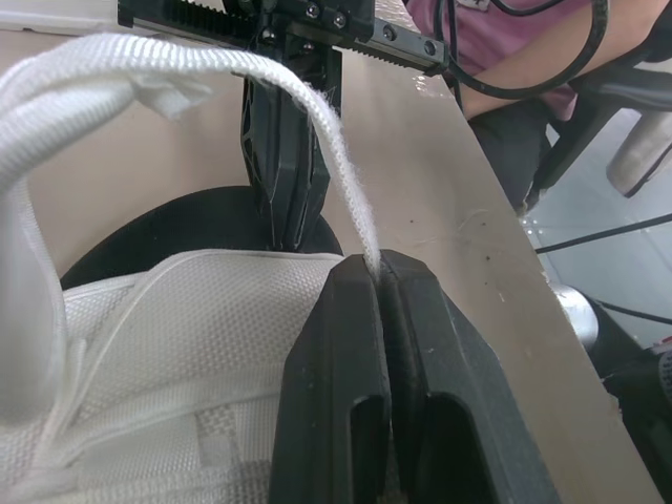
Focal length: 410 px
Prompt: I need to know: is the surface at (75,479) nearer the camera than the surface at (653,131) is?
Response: Yes

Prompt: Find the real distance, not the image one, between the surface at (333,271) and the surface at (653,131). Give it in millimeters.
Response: 1189 mm

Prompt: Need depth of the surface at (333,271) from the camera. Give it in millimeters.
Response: 78 mm

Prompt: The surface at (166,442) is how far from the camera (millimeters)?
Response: 80 mm

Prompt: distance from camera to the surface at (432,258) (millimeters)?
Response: 204 mm

